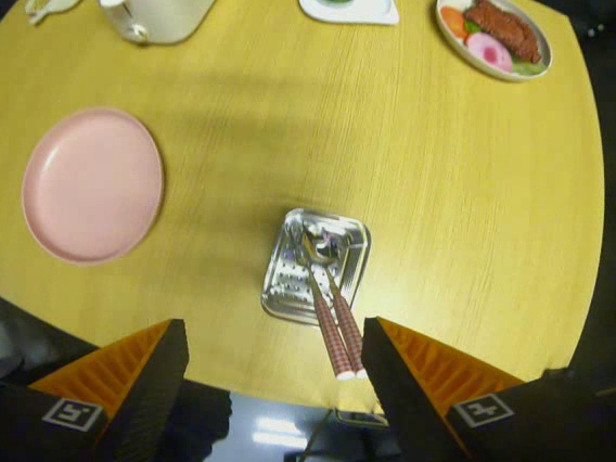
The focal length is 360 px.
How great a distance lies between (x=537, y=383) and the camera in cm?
7.9

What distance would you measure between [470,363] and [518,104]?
0.449 meters

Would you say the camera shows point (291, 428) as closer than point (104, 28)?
No

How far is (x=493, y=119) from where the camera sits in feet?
1.297

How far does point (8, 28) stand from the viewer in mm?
401

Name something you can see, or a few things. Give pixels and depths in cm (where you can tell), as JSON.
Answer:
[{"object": "tabletop", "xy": [444, 148], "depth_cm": 39.1}, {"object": "shiny cutlery holder", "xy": [315, 266]}, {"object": "pink plate", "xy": [93, 184], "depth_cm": 37.3}]

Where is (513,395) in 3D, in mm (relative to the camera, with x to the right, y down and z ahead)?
(57, 54, 76)

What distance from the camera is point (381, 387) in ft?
0.405

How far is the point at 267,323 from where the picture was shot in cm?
37.1

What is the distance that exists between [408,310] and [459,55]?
0.389 metres

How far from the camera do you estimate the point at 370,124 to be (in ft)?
1.291

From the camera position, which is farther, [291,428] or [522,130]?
[291,428]

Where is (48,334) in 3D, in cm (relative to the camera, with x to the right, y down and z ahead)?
(-91.6, 46.6, 98.5)

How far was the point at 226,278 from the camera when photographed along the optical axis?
37.4 cm

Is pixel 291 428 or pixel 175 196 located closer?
pixel 175 196

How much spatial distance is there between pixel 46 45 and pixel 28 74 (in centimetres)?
7.0

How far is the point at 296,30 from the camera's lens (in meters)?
0.408

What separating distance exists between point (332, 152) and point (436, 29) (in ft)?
0.918
